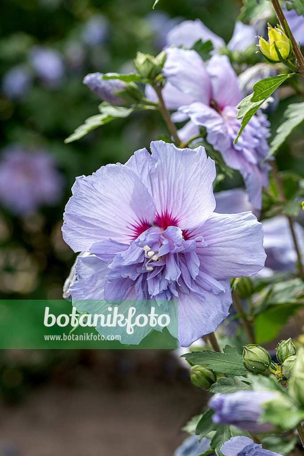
From this photo, how wide is the pale purple petal at (107, 208)?
a: 2.2 centimeters
b: 1.1 centimeters
c: 0.6 centimeters
d: 4.3 centimeters
Answer: d: 4.3 centimeters
I want to know how far the background flower bud at (256, 359) is from the pale purple petal at (107, 208).
a: 3.0 centimeters
b: 5.4 centimeters
c: 9.5 centimeters
Answer: c: 9.5 centimeters
what depth is the background flower bud at (256, 359) at
a: 31.5 centimeters
b: 54.2 centimeters
Answer: a: 31.5 centimeters
the flower bud at (276, 45) broader than 3.3 centimeters
a: Yes
b: No
Answer: b: No
Let's figure out how wide the background flower bud at (256, 359) is.
Answer: 1.2 centimeters
